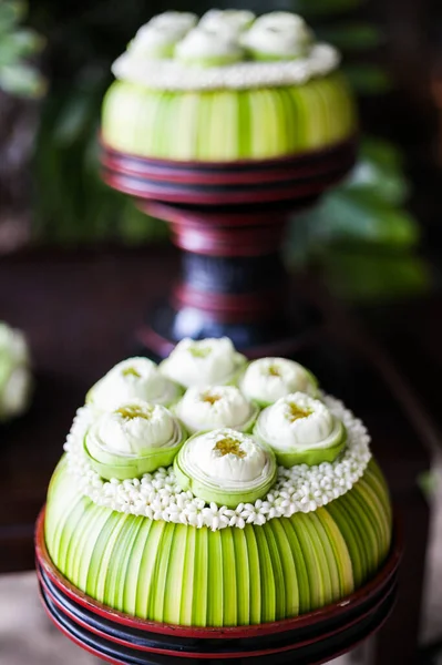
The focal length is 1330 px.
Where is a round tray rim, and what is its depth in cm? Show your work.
Pixel: (218, 631)
Edges: (52, 581), (384, 584)
Apparent size = √((384 − 52)² + (584 − 581)²) = 332 px
Actual size ≈ 19.0 cm
Distance = focal length × actual size / apparent size = 1330 × 19.0 / 332 = 76.1 cm
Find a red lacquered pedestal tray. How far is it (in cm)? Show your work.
Pixel: (215, 644)
Edges: (52, 621), (381, 624)
Apparent size = √((381 − 52)² + (624 − 621)²) = 329 px
Actual size ≈ 18.8 cm
Distance = focal length × actual size / apparent size = 1330 × 18.8 / 329 = 76.0 cm
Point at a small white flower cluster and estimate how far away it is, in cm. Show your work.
Pixel: (215, 517)
Edges: (80, 490), (363, 472)
Apparent size = √((363 − 80)² + (490 − 472)²) = 284 px
Actual size ≈ 16.5 cm
Distance = focal length × actual size / apparent size = 1330 × 16.5 / 284 = 77.3 cm
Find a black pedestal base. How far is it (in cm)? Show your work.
Pixel: (239, 333)
Edges: (137, 333), (319, 330)
Apparent size = √((319 − 137)² + (333 − 330)²) = 182 px
Actual size ≈ 17.1 cm
Distance = focal length × actual size / apparent size = 1330 × 17.1 / 182 = 125.0 cm
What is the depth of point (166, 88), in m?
1.092
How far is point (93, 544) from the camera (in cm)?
76.7
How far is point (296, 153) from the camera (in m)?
1.106
